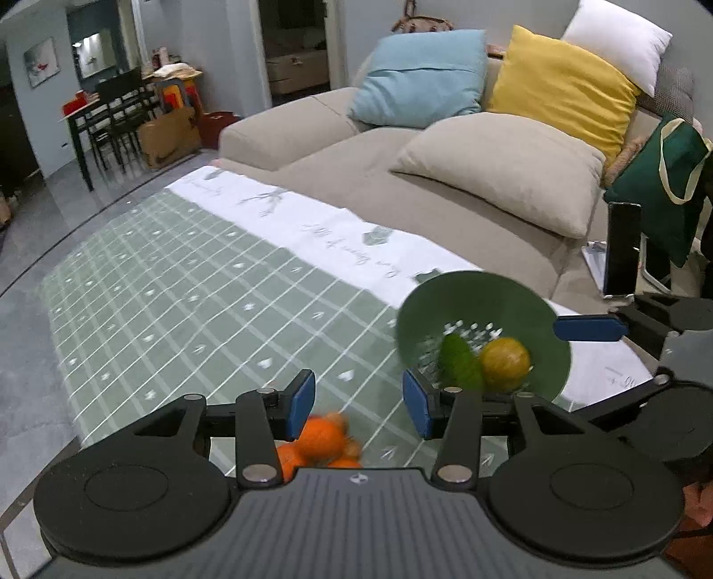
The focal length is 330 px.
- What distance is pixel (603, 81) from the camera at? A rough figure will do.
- 22 inches.
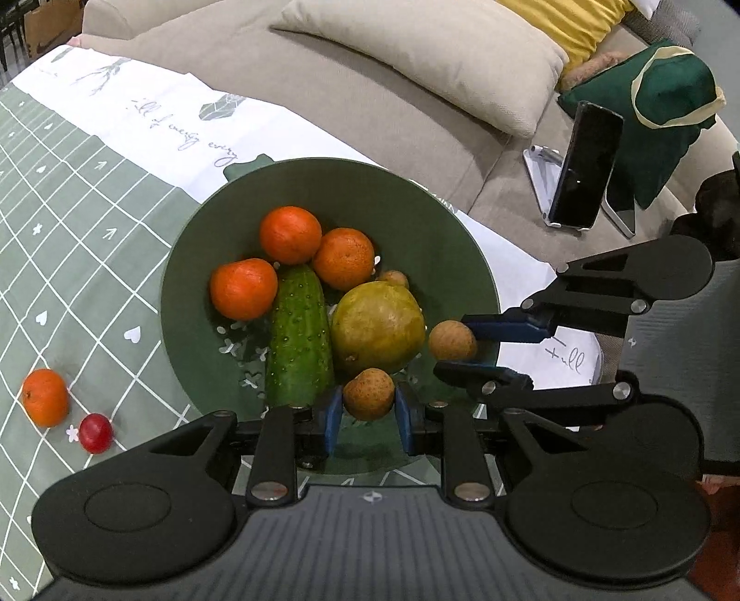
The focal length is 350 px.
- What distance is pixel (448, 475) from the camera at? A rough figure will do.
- 3 inches.
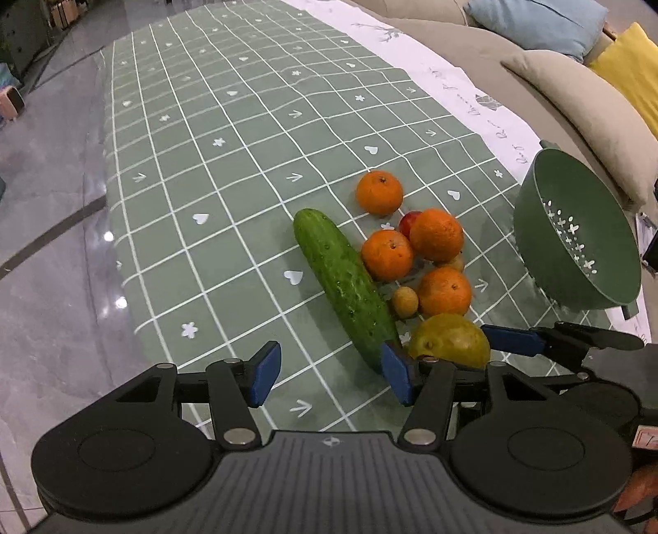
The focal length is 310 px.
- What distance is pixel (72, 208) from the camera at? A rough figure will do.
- 26 inches.
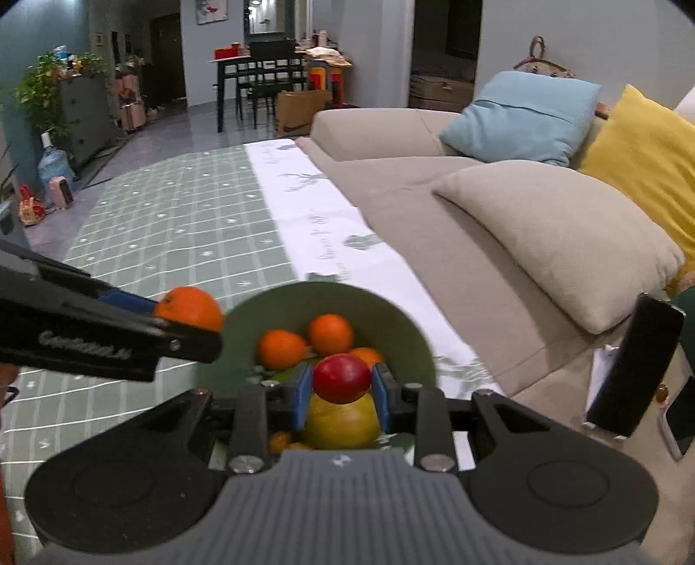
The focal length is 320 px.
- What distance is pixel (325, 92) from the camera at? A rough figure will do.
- 88 inches.
